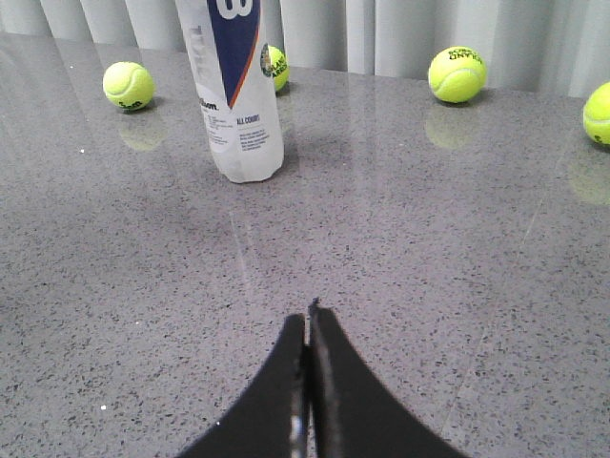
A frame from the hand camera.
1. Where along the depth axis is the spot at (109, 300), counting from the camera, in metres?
0.356 m
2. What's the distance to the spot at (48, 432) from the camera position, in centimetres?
26.9 cm
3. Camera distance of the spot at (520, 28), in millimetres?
595 mm
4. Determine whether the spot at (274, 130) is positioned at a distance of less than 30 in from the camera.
yes
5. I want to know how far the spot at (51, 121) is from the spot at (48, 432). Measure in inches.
20.3 in
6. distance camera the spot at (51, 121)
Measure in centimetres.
66.5 cm
